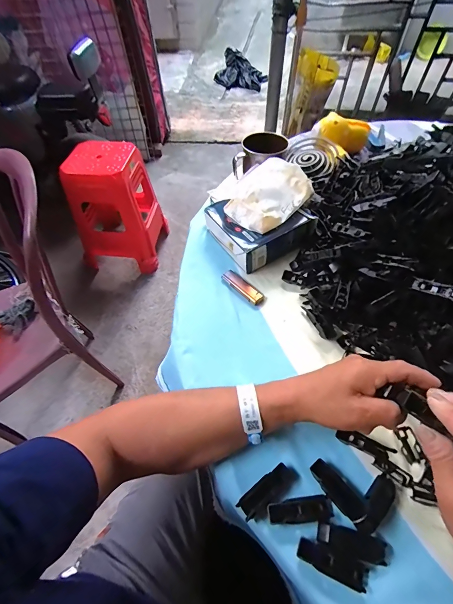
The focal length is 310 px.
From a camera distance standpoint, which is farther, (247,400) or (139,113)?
(139,113)

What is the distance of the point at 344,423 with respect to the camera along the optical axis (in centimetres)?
30.8

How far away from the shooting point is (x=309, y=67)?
204.8 centimetres

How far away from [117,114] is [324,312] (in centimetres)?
247.7

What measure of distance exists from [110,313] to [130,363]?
28.6cm

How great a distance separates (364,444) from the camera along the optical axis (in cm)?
36.6

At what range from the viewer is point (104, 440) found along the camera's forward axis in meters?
0.34

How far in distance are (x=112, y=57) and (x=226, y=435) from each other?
108.74 inches

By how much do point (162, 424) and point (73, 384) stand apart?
120.2 centimetres

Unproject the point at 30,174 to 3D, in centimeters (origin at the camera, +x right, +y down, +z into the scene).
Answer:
(-39.3, -25.5, 61.5)

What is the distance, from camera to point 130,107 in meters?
2.28

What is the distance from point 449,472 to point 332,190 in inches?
20.91

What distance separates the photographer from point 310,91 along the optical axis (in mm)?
2076

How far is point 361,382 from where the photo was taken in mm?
312

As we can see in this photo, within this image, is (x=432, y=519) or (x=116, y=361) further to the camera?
(x=116, y=361)

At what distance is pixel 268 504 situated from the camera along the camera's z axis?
0.33 m

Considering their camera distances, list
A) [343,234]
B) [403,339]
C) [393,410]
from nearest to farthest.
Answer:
[393,410] < [403,339] < [343,234]

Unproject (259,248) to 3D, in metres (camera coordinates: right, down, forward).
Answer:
(0.055, -0.088, 0.504)

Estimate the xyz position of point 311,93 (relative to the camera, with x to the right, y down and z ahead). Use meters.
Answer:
(0.575, -1.409, 2.077)

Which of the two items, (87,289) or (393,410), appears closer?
(393,410)

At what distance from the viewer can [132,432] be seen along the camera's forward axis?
345 millimetres

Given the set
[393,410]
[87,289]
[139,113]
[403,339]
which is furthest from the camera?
[139,113]

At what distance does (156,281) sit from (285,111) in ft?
5.94
